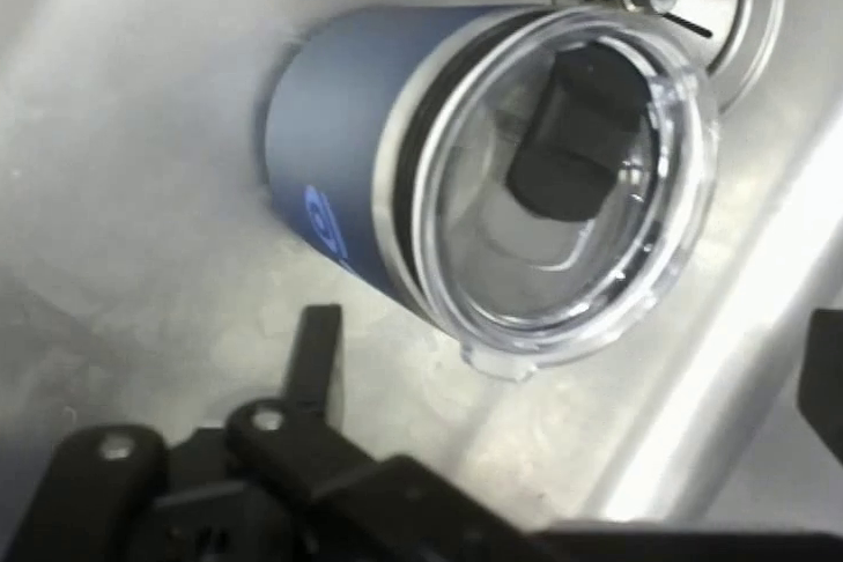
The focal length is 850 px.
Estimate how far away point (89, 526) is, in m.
0.092
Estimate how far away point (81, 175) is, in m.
0.265
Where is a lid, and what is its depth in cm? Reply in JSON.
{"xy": [563, 179], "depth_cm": 21.2}
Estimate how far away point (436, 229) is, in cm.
19.7
